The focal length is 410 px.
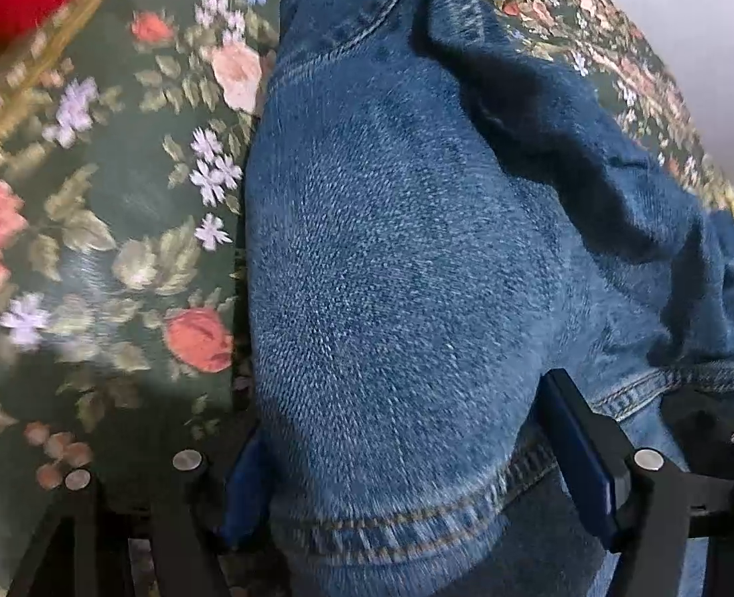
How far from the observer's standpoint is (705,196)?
13.28 inches

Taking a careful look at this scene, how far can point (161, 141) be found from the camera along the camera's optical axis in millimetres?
121

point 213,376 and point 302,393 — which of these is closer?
point 302,393

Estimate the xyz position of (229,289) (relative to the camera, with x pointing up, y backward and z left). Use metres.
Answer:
(0.003, -0.128, 0.045)

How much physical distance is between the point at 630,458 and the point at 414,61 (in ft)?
0.45

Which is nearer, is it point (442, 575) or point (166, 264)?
point (442, 575)

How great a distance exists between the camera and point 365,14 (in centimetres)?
13.0

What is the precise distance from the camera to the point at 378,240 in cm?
10.0

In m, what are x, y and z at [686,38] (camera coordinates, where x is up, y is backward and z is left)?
(1.013, -0.997, -1.221)

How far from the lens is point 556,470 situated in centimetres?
10.0

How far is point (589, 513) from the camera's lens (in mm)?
70

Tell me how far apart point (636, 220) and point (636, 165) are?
0.02 m

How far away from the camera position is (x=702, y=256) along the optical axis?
0.12 metres

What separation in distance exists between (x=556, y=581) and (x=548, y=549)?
11 millimetres

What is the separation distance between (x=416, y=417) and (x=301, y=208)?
0.203ft

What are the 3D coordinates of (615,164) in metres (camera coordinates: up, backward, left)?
(0.043, -0.110, -0.079)

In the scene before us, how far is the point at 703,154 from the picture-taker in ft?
1.45

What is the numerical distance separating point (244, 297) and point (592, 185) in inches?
4.66

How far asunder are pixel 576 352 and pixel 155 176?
0.15 meters

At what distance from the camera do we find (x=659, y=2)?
2.992 ft

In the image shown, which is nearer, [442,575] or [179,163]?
[442,575]
